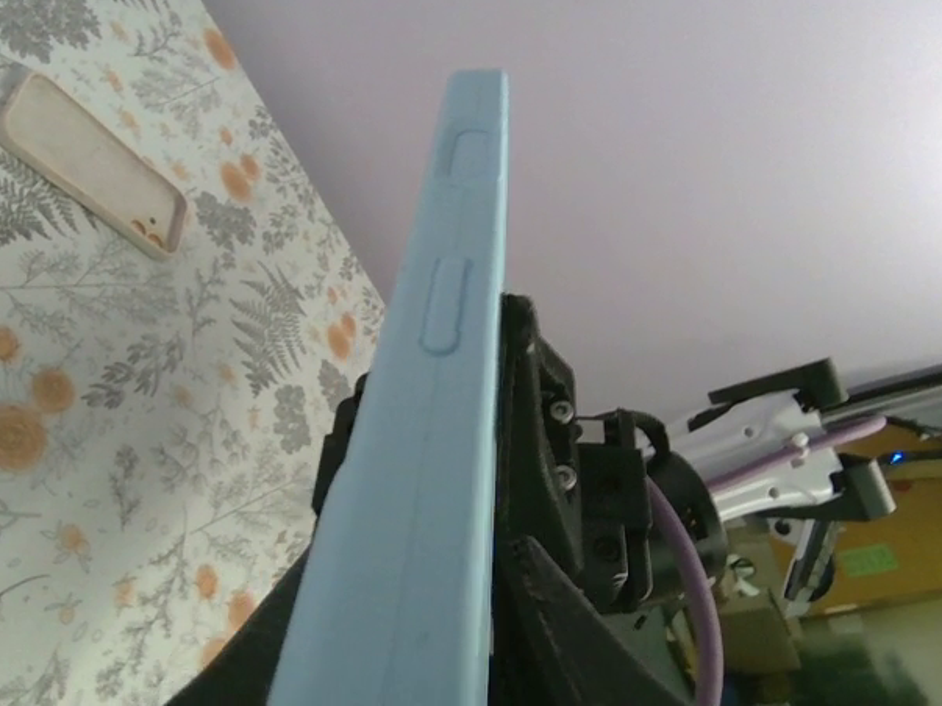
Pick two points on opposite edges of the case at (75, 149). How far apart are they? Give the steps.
Actual size ~ 15.6 cm
Opposite edges: (6, 97), (182, 230)
Size in pixels = sqrt((182 - 6)**2 + (230 - 97)**2) = 221 px
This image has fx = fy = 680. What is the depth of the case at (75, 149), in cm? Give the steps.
Distance from the camera = focal length * actual size / size in pixels = 680 * 15.6 / 221 = 48.0 cm
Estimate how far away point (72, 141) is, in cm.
49.2
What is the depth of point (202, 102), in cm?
66.6
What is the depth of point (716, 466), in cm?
35.8
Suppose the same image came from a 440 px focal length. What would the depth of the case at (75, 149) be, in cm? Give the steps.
Distance from the camera = focal length * actual size / size in pixels = 440 * 15.6 / 221 = 31.1 cm
